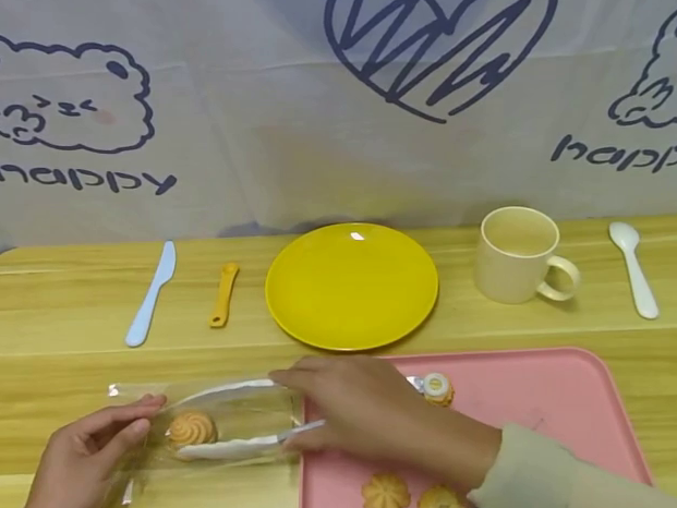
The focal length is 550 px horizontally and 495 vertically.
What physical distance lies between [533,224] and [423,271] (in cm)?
13.4

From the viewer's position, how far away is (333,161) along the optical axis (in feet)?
1.984

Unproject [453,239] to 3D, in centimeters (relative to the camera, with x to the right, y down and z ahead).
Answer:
(14.6, -2.1, 69.1)

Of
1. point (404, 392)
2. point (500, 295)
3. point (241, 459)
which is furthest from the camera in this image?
point (500, 295)

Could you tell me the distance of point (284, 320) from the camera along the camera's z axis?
613 mm

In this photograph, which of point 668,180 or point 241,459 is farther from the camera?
point 668,180

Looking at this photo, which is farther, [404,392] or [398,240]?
[398,240]

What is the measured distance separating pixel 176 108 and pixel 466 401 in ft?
1.422

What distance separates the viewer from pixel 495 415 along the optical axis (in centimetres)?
53.8

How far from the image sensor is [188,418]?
1.771 ft

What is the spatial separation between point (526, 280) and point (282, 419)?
0.308 metres

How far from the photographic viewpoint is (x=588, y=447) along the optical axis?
50.6cm

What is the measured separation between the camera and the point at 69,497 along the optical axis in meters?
0.459

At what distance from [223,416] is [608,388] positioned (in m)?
0.379

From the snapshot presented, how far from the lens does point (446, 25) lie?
0.437 metres

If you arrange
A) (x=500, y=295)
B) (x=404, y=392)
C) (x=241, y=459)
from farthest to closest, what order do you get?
(x=500, y=295), (x=241, y=459), (x=404, y=392)

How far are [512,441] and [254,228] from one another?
44.0cm

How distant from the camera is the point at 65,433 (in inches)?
19.36

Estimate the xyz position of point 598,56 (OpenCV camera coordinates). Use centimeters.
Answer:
(22.6, -19.1, 46.2)

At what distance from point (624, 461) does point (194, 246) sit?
0.562 metres

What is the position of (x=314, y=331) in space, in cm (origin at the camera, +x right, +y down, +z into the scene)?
(-2.5, 9.4, 60.7)

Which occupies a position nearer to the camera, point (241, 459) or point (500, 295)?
point (241, 459)

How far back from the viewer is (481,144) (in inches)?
22.41
